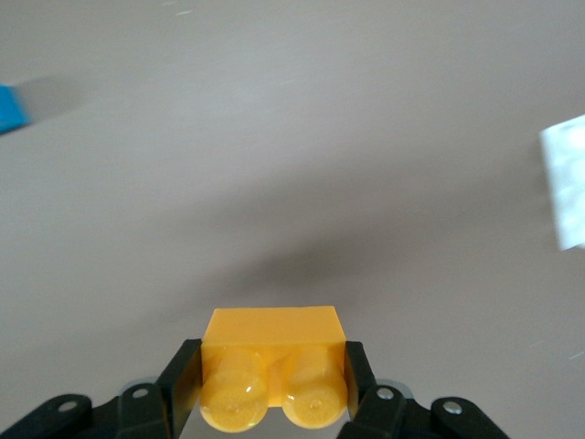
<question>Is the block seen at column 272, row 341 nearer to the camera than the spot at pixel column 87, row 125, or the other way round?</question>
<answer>the block seen at column 272, row 341</answer>
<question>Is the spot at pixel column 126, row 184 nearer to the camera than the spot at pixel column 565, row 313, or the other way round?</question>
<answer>the spot at pixel column 126, row 184</answer>
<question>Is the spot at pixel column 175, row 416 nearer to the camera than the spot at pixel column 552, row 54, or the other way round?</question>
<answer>the spot at pixel column 175, row 416</answer>
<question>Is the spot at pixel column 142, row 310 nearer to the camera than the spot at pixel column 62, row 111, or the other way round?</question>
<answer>the spot at pixel column 62, row 111</answer>
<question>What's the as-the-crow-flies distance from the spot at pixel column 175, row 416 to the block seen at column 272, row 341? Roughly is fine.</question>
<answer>47 mm</answer>
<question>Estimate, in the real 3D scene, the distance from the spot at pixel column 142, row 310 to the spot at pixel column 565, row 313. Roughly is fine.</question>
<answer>452 mm</answer>
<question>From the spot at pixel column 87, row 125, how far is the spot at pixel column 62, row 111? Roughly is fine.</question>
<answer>23 mm</answer>
